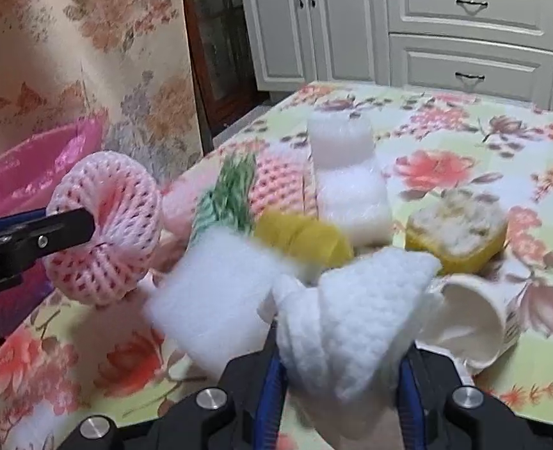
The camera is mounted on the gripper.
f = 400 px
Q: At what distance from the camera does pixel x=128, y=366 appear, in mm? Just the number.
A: 238
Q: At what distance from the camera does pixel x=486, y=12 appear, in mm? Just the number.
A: 1230
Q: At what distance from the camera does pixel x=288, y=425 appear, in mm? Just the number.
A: 188
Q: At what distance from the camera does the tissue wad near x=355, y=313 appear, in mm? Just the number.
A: 94
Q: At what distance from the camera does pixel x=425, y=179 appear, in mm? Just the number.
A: 330
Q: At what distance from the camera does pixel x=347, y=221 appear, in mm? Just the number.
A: 269
